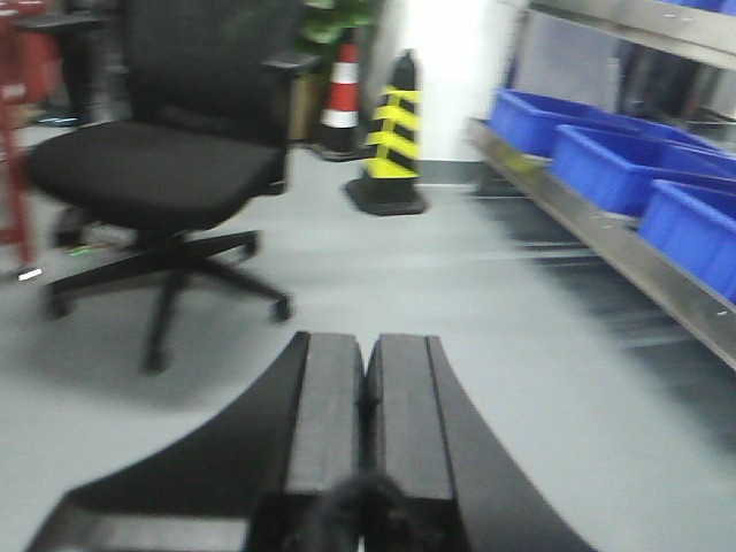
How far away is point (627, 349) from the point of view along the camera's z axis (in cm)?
176.2

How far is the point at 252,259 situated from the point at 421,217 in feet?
2.774

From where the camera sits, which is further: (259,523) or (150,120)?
(150,120)

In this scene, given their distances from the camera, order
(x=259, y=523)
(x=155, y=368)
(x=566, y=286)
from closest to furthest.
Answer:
(x=259, y=523) → (x=155, y=368) → (x=566, y=286)

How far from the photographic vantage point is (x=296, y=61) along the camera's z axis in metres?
1.362

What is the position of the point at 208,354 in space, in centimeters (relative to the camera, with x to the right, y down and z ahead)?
(-36.6, 26.1, 142.9)

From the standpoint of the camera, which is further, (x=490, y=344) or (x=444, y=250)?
(x=444, y=250)

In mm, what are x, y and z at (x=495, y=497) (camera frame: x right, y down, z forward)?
(19, 33, 76)

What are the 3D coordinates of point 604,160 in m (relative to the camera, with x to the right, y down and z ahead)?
(0.696, -0.252, 1.595)

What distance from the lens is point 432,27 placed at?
237.8 cm

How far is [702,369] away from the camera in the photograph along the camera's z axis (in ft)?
5.645

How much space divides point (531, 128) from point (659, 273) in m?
0.810

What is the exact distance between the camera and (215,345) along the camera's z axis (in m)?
1.458

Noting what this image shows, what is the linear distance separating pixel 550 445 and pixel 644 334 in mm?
723

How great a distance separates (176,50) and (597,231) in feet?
4.126

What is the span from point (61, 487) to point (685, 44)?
163.5 cm

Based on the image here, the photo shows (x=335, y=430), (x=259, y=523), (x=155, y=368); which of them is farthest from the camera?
(x=155, y=368)

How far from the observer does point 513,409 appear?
4.667 feet

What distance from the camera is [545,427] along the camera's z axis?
1.385 m

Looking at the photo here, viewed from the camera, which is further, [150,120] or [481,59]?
[481,59]

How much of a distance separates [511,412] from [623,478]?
27.5cm

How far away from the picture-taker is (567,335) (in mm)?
1774

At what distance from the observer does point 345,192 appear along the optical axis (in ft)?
8.237
